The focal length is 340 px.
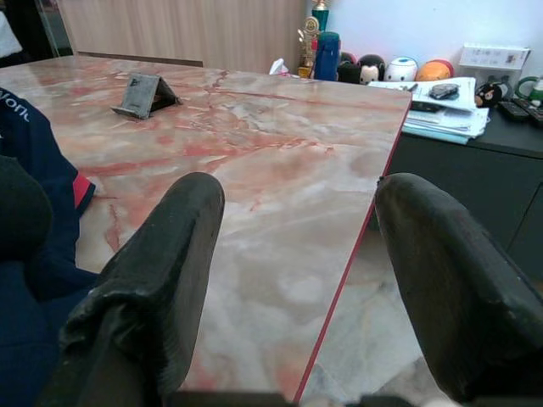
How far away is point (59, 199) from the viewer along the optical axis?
250mm

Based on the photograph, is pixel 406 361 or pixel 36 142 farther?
pixel 406 361

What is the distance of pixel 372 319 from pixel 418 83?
0.735 meters

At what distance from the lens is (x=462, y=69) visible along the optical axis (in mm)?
1070

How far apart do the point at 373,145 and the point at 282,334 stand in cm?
26.8

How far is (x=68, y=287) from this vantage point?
0.182 meters

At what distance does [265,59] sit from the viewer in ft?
3.571

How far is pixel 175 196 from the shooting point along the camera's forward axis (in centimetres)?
7.9

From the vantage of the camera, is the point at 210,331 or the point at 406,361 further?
the point at 406,361

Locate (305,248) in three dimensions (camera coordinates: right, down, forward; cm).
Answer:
(2.4, 3.3, 24.1)

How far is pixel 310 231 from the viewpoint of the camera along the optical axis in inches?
10.06

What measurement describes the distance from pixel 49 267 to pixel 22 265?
0.012 m

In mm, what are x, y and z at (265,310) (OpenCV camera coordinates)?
(-3, 63, 195)

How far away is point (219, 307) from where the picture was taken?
197mm

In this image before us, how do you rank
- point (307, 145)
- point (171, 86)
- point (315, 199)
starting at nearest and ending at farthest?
point (315, 199)
point (307, 145)
point (171, 86)

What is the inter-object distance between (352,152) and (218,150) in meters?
0.146

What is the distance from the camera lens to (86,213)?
0.907 feet

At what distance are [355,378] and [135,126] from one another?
32.97 inches

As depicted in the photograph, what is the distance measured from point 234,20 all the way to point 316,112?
58.9 cm

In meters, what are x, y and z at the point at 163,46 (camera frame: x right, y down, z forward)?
(-0.285, -0.408, 0.903)

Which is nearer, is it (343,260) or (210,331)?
(210,331)

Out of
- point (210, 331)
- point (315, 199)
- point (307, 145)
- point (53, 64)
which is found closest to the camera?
point (210, 331)

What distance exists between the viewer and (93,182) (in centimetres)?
31.7
